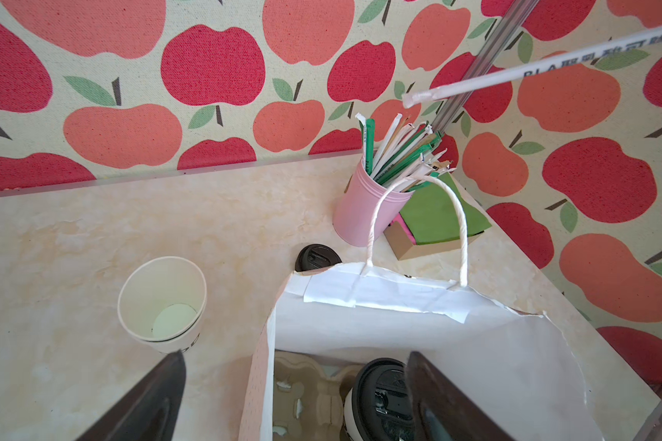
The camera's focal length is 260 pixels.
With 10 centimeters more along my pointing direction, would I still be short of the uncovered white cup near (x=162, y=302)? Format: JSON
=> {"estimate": true}
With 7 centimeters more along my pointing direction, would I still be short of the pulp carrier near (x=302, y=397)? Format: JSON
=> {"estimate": true}
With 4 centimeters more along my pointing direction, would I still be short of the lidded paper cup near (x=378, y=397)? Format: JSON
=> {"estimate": true}
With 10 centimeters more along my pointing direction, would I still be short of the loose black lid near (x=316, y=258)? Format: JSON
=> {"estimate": true}
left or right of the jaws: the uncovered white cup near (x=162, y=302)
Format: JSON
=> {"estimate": "left"}
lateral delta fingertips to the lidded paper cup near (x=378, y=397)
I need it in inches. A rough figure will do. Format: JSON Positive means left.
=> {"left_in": -3}
